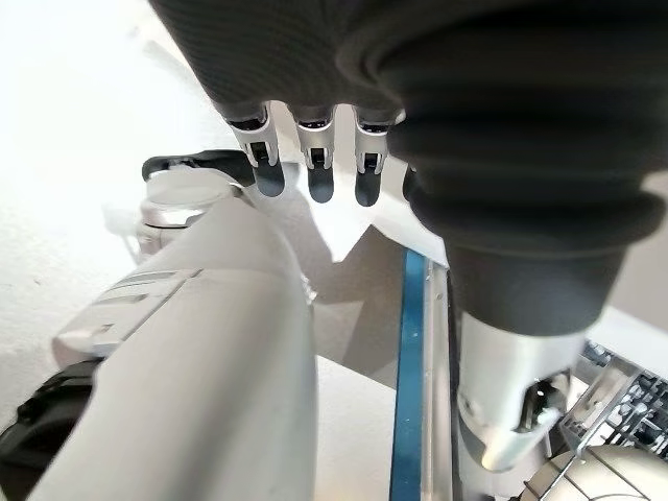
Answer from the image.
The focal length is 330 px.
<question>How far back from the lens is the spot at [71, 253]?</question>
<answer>56.8 cm.</answer>
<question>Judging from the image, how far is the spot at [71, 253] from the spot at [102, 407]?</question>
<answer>60.2 cm.</answer>
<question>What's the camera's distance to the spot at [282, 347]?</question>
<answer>15.3 cm.</answer>
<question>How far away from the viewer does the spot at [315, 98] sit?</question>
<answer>8.3 cm.</answer>
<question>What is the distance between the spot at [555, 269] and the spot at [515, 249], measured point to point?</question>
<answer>0.9 cm.</answer>
